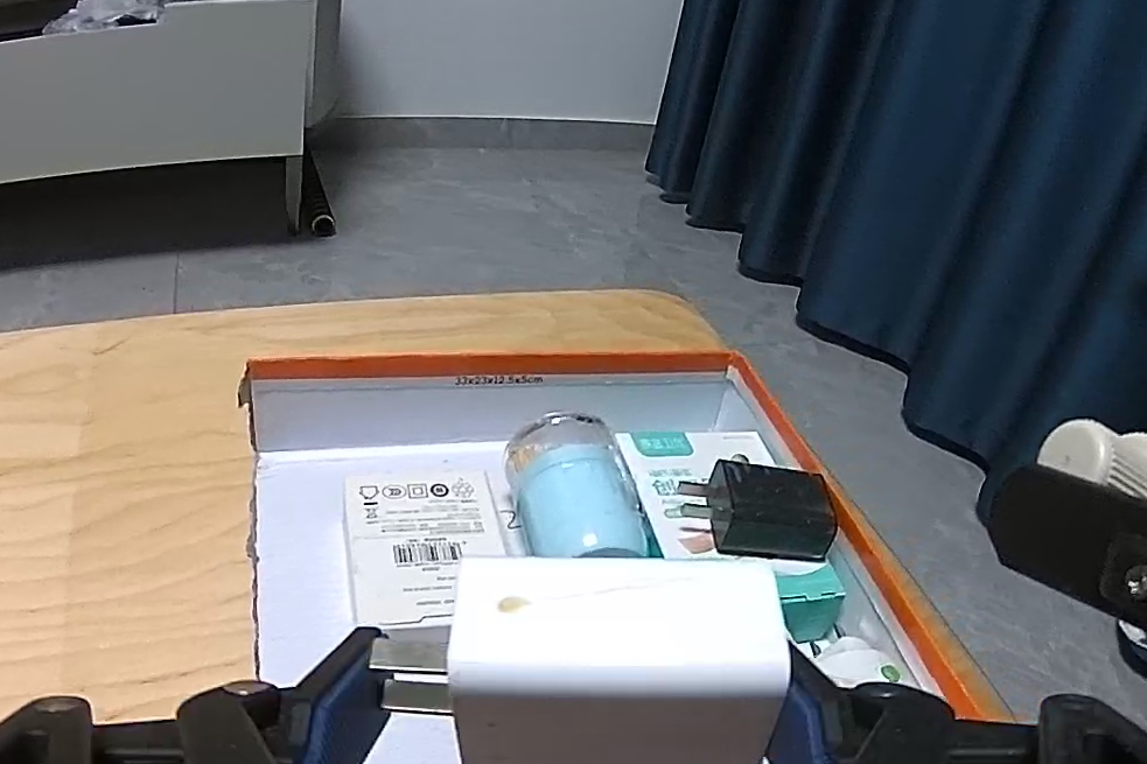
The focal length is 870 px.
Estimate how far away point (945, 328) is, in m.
0.98
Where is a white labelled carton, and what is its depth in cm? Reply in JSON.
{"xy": [421, 533], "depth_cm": 27.2}
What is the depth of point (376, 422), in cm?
32.0
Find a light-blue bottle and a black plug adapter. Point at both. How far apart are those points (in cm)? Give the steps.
Light-blue bottle: pixel (579, 498), depth ≈ 27.4 cm
Black plug adapter: pixel (771, 510), depth ≈ 26.9 cm
Difference in the image plane ≈ 6.0 cm
Depth difference = 27.4 - 26.9 = 0.5 cm
Straight-line distance = √(difference in the image plane² + depth difference²) = √(6.0² + 0.5²) = 6.0 cm
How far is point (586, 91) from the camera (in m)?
1.41
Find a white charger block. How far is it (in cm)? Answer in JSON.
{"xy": [620, 673], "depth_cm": 10.9}
